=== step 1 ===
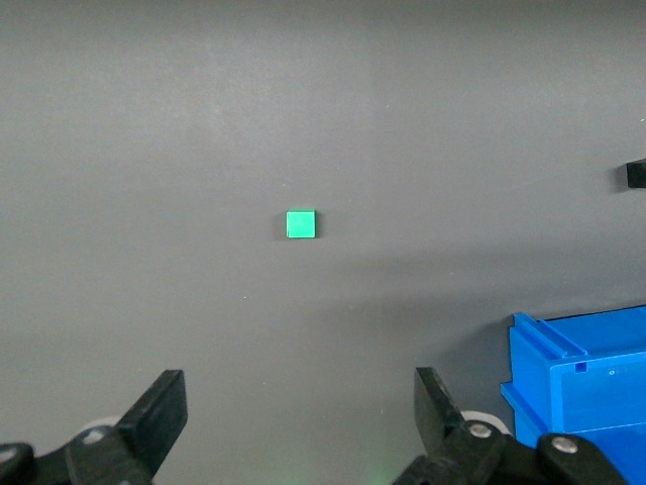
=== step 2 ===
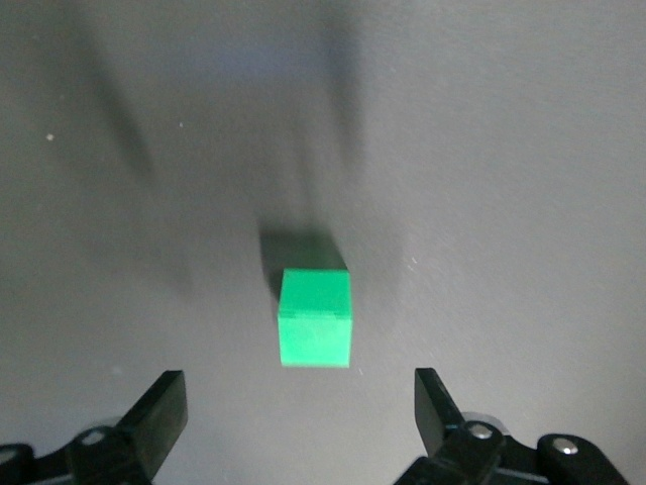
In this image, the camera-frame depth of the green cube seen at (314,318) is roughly 18 cm.
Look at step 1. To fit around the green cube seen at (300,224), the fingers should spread 4 cm.
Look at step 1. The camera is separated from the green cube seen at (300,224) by 54 cm.
